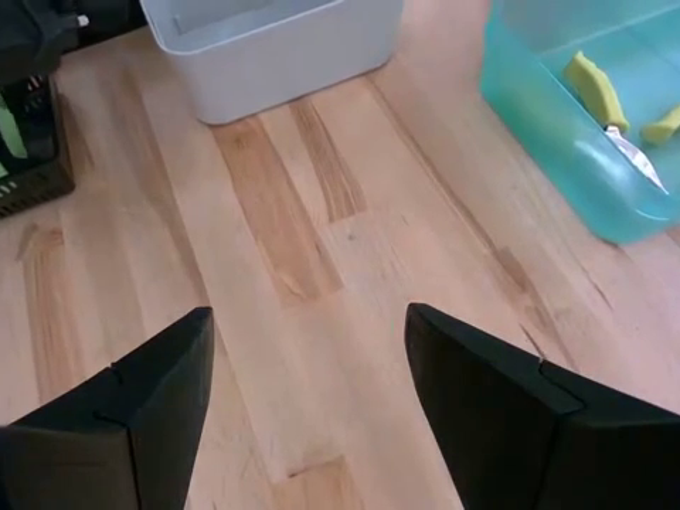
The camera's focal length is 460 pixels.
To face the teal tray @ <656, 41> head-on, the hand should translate 29.7 centimeters to the right and 8.5 centimeters up.
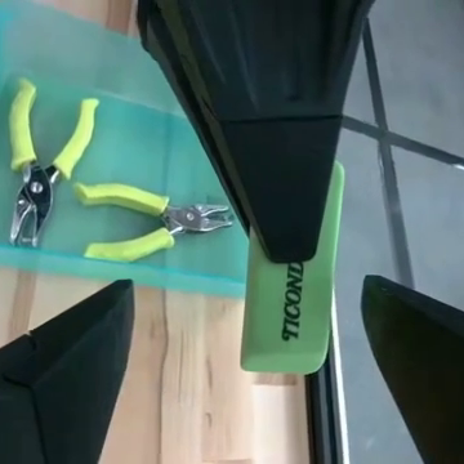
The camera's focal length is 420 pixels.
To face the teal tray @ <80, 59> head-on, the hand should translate 12.1 centimeters to the left and 6.5 centimeters up.
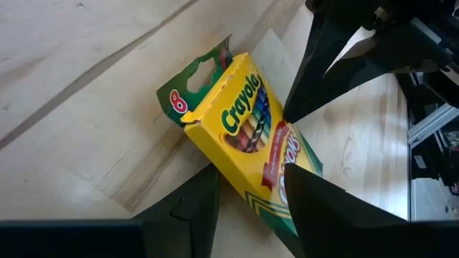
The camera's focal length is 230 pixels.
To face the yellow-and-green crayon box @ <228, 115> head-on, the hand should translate 1.1 centimeters to the left and 2.7 centimeters up.
